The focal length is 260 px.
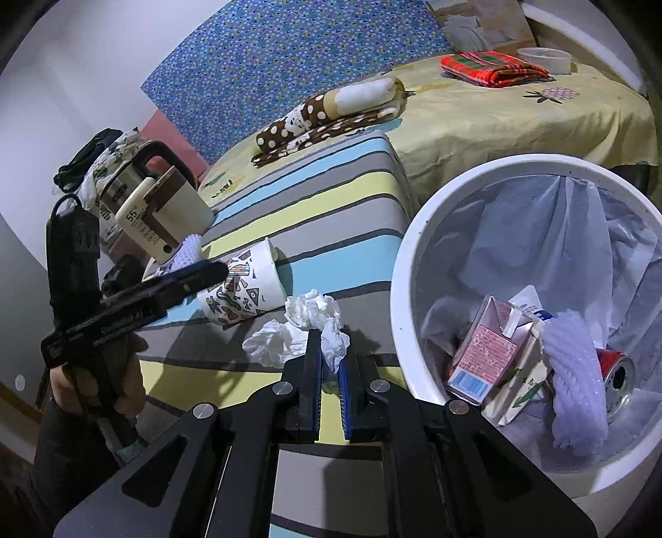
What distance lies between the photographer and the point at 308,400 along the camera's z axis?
0.241ft

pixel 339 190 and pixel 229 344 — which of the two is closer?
pixel 229 344

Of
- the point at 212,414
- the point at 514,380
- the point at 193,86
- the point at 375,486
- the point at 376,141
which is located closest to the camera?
the point at 212,414

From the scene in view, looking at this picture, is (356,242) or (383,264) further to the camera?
(356,242)

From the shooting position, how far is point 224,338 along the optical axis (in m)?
0.21

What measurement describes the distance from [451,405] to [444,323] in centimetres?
12.3

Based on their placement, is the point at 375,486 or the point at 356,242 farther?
the point at 356,242

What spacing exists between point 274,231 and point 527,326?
26.0 cm

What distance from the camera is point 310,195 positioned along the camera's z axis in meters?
0.29

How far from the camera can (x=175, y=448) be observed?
0.05m

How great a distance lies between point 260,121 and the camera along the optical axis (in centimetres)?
123.5

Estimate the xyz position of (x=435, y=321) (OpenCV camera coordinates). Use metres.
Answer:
(0.076, 0.032, 0.159)

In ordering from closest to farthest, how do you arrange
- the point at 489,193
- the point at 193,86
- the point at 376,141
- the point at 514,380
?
the point at 514,380, the point at 489,193, the point at 376,141, the point at 193,86

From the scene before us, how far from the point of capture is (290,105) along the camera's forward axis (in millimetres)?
1160

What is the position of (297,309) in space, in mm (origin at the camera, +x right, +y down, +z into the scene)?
(-14, 19, 138)

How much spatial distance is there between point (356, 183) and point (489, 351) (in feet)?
0.68

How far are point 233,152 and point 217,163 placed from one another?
163 millimetres

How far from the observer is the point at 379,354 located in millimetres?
134

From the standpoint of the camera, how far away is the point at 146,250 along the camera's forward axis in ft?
1.48

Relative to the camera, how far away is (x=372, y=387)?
7.7 centimetres

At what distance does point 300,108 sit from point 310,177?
46.8 cm

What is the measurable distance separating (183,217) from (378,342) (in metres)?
0.40

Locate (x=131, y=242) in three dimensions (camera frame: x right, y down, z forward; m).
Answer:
(-0.991, -0.163, 1.029)
